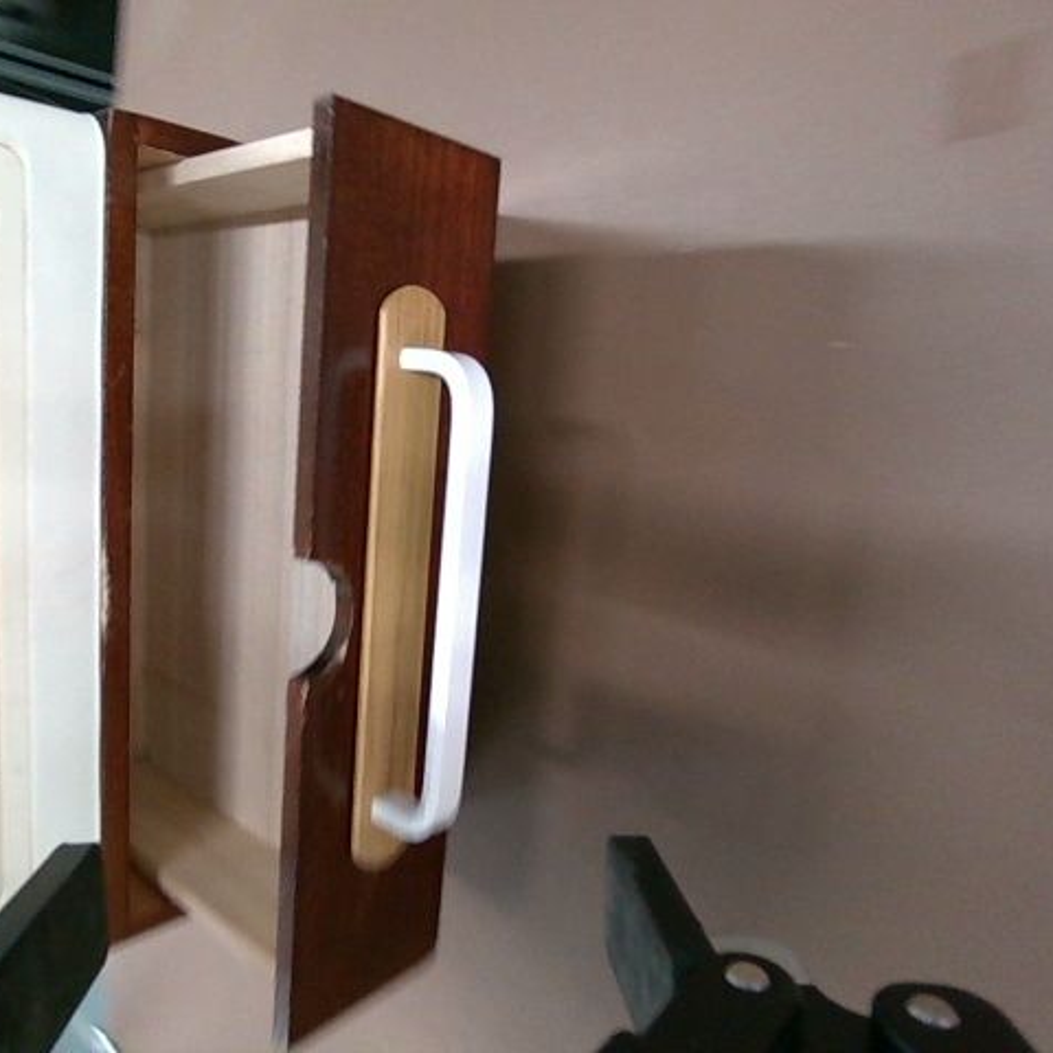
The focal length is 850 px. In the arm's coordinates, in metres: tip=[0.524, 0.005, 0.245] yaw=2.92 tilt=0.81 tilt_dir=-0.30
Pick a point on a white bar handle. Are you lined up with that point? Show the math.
White bar handle: at (450, 595)
Going straight down, the gripper lands at: (826, 622)
Error right in the picture ≈ -0.066 m
Error up in the picture ≈ 0.022 m
Picture right, in the arm's axes = (cos(yaw), sin(yaw)) = (cos(2.92), sin(2.92)) = (-0.976, 0.220)
Picture up, in the arm's axes = (-sin(yaw), cos(yaw)) = (-0.220, -0.976)
Move = error right × picture right + error up × picture up = -0.066 × (-0.976, 0.220) + 0.022 × (-0.220, -0.976) = (0.060, -0.036) m
New position = tip + move = (0.524, 0.005) + (0.060, -0.036) = (0.584, -0.031) m
Length of the move = √(0.060² + (-0.036)²) = 0.070 m
Lined up (within 0.02 m)? 0.070 ≥ 0.02, so no
